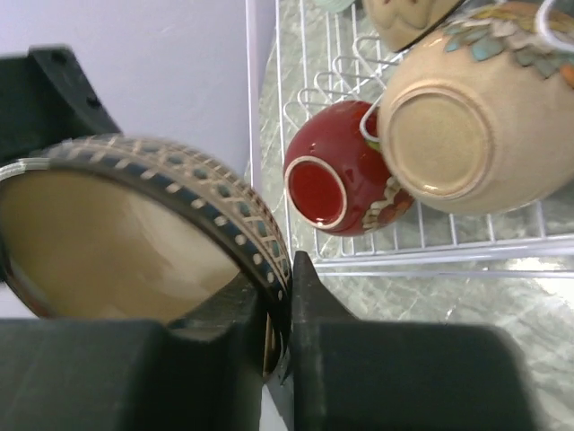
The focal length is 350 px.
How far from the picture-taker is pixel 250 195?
0.117 m

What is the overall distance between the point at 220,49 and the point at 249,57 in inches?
2.24

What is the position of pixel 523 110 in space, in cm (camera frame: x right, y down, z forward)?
(9.7, -4.3, 14.7)

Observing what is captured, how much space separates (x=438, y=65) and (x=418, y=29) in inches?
2.05

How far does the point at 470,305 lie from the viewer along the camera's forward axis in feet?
0.882

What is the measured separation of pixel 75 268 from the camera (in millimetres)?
148

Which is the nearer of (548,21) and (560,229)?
(548,21)

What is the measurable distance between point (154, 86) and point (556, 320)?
646 millimetres

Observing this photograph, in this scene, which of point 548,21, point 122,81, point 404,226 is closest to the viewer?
point 548,21

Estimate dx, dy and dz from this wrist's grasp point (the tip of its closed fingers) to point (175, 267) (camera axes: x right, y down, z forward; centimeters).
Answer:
(-4.8, 0.5, 0.8)

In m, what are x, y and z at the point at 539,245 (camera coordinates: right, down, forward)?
(0.160, 0.021, 0.227)

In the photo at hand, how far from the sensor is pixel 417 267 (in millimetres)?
316

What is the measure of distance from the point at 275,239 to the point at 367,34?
35.2cm

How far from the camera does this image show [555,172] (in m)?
0.161

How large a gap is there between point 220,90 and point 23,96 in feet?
1.662

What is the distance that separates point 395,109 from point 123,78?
567mm

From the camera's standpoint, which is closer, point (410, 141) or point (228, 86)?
point (410, 141)

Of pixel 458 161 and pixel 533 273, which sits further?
pixel 533 273

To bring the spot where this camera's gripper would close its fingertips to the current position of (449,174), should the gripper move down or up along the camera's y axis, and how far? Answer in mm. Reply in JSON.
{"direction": "up", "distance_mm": 38}

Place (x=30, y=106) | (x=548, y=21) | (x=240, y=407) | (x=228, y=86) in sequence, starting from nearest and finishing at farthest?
1. (x=240, y=407)
2. (x=548, y=21)
3. (x=30, y=106)
4. (x=228, y=86)

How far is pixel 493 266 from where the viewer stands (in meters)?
0.253

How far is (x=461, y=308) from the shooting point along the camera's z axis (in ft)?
0.905

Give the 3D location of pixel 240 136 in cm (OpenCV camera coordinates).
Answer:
(-11.0, -15.9, 72.9)

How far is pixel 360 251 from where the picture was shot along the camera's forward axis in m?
0.387

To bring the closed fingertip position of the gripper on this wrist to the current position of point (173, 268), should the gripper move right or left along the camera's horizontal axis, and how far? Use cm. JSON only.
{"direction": "left", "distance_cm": 4.8}

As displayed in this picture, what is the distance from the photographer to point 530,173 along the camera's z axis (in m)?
0.157

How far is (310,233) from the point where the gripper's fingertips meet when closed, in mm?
333
